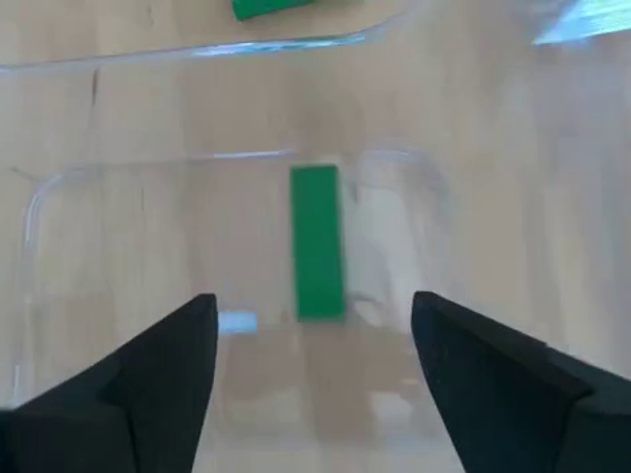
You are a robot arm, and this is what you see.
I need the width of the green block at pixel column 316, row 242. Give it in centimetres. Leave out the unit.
2.7
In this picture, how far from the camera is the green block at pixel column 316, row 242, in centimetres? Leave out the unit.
23.3
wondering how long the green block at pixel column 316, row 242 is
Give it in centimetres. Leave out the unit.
8.6
